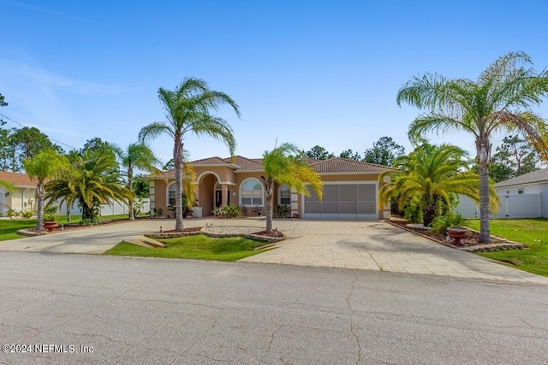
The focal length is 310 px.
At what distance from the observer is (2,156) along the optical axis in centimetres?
4906

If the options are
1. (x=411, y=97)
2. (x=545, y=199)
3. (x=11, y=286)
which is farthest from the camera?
(x=545, y=199)

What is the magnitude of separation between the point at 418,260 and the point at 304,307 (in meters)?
5.48

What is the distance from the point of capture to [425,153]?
16734mm

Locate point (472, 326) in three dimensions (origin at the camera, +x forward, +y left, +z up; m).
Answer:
(4.33, -2.80, -2.05)

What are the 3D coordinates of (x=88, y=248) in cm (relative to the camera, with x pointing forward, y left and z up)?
(1151, 697, -248)

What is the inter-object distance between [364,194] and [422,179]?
776cm

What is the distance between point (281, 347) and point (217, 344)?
2.60ft

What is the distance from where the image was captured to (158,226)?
60.5ft

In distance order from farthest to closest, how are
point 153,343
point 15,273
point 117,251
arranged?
point 117,251, point 15,273, point 153,343

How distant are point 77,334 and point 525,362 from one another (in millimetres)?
5440

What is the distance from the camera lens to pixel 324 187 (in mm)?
23797

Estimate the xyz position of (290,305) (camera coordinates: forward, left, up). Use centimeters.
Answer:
(520, -28, -209)

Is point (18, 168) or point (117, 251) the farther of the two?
point (18, 168)

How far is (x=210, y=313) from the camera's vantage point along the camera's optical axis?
484 centimetres

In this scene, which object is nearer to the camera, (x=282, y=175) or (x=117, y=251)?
(x=117, y=251)

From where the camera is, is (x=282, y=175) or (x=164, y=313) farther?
(x=282, y=175)

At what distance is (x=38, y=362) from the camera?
11.2 feet

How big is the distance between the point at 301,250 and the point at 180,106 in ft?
28.3

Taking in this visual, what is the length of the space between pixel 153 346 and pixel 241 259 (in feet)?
18.2

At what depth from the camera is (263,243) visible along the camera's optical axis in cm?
1244

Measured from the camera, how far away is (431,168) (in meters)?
15.3

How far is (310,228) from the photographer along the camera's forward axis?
17.0 m
